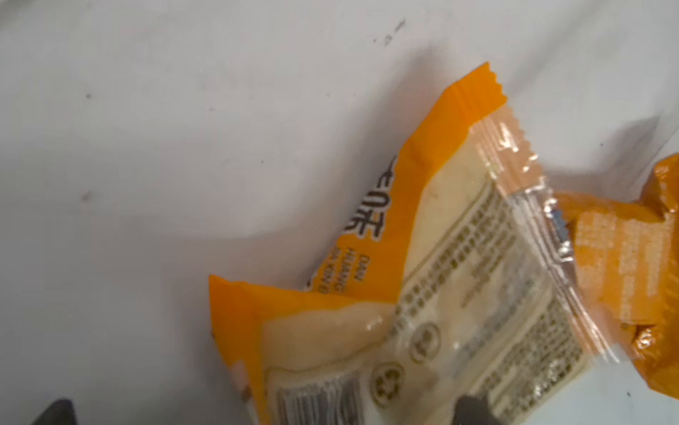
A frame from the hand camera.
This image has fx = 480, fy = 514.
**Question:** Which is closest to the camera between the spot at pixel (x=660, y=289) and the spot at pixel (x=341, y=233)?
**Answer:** The spot at pixel (x=341, y=233).

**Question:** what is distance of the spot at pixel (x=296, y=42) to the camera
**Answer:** ~10.8 cm.

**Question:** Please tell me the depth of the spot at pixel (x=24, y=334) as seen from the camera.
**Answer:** ~9.0 cm.

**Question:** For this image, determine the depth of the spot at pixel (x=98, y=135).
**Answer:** ~9.0 cm.

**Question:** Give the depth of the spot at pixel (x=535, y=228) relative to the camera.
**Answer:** ~12.5 cm.

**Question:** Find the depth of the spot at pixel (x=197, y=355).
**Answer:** ~10.9 cm.

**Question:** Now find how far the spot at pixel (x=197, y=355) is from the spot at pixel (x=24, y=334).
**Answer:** ~3.6 cm.

